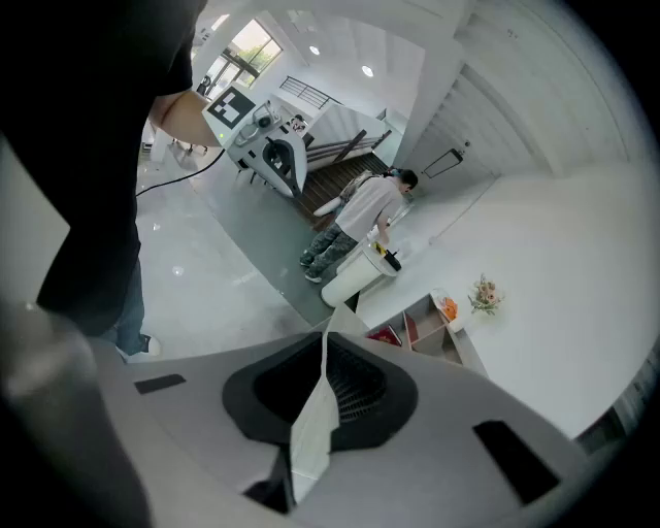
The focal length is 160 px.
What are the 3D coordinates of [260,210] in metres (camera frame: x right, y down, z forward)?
(-0.978, -0.715, 2.128)

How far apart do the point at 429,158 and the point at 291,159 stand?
3.351 meters

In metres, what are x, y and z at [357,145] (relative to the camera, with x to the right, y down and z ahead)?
(0.920, -3.486, 4.115)

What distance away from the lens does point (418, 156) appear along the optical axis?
2.545m

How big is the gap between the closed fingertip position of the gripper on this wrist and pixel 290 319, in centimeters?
148.9

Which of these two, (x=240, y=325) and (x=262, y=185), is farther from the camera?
(x=262, y=185)

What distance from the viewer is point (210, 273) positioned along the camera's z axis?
1.243m

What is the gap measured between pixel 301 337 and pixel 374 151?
675.9 centimetres

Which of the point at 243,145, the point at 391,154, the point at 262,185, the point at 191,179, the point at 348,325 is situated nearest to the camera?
the point at 243,145

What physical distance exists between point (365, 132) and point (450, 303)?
192.82 inches

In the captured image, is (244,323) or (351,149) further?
(351,149)

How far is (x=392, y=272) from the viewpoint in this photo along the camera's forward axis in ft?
5.306

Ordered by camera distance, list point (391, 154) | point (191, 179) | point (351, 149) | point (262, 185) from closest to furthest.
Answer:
point (191, 179)
point (262, 185)
point (351, 149)
point (391, 154)

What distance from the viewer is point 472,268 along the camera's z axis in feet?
2.808

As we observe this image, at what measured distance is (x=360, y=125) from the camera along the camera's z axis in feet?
10.918

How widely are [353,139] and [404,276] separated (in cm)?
409.4

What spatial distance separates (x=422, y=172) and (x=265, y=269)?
3725mm

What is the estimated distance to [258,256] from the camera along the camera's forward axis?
155.4 cm

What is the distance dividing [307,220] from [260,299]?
6.308 ft

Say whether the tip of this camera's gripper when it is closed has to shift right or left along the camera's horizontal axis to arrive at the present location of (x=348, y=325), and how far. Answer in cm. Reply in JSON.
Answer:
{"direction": "right", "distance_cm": 15.0}

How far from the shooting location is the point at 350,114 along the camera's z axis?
2752 mm

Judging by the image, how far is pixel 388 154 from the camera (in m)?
4.927

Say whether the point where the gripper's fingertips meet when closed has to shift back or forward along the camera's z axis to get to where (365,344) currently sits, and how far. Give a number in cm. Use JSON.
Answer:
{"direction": "back", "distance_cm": 2.0}

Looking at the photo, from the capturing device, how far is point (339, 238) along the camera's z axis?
1.460 meters

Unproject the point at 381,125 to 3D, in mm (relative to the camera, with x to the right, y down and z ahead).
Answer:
(1756, -4394, 4010)

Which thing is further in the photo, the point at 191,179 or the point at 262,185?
the point at 262,185

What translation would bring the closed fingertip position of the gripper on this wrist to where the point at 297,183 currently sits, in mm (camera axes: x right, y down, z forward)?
(-37, -168, 111)
